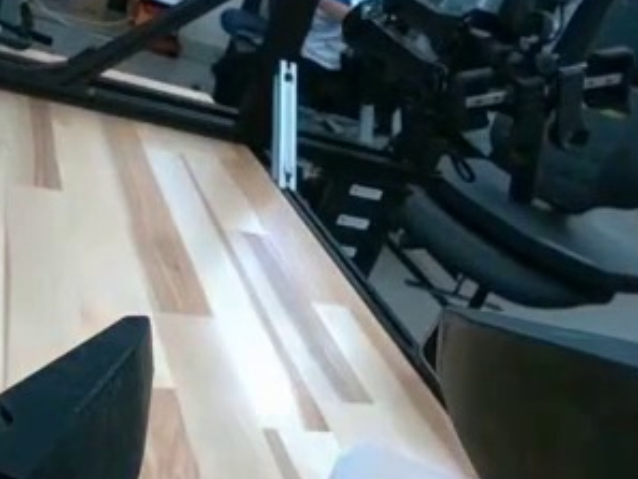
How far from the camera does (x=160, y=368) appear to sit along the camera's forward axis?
41.1 centimetres

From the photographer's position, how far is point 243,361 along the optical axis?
0.456m

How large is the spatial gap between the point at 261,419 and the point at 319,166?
0.598 m

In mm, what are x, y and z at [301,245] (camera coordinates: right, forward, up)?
(-19, 677, -6)

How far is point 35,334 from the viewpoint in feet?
1.301

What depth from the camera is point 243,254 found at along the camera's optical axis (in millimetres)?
606

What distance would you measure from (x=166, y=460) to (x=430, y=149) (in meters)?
0.778

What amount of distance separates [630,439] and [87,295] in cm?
43.1

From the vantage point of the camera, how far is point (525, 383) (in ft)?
0.273

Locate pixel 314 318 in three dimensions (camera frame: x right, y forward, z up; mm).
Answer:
(-5, 549, -62)

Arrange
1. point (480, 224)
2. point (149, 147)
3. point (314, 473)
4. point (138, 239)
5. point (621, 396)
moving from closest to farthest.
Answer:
point (621, 396) → point (314, 473) → point (138, 239) → point (149, 147) → point (480, 224)

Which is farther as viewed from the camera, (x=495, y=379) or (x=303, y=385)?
(x=303, y=385)

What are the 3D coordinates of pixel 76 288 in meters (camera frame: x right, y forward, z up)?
(-0.164, 0.453, -0.034)

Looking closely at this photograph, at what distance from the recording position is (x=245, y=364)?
1.491 feet

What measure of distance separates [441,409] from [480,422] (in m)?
0.424

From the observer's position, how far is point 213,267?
1.844 feet

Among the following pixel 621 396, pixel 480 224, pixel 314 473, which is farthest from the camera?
pixel 480 224

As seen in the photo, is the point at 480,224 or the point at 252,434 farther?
the point at 480,224

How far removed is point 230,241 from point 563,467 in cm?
55.5

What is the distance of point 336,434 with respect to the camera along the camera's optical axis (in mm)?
423

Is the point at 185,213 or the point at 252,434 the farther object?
the point at 185,213

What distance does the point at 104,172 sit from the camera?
64.7cm

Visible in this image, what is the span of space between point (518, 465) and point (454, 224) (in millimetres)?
1298
